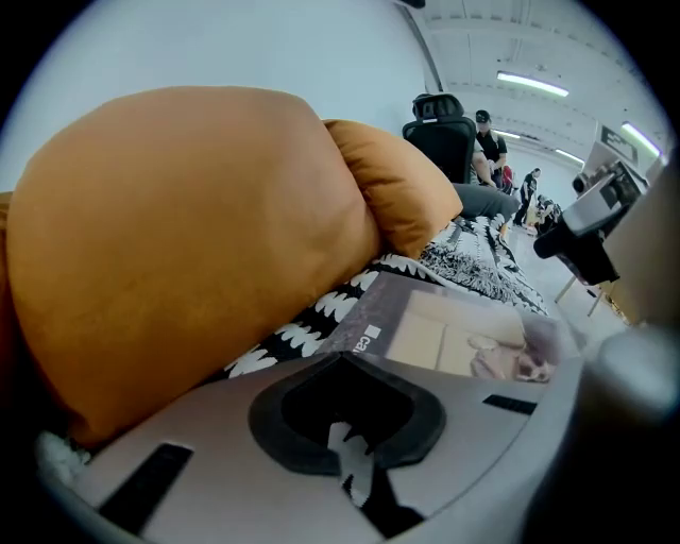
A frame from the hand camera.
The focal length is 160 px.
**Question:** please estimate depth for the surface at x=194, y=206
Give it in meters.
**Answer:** 0.089 m

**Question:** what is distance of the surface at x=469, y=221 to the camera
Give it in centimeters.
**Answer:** 48.0 cm

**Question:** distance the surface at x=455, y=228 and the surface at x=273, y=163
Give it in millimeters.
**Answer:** 457 mm

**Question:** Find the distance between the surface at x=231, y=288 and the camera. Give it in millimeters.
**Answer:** 115 mm

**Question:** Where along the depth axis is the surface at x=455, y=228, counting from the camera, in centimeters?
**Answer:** 37.9 cm

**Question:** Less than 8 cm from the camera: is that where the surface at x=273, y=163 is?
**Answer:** no

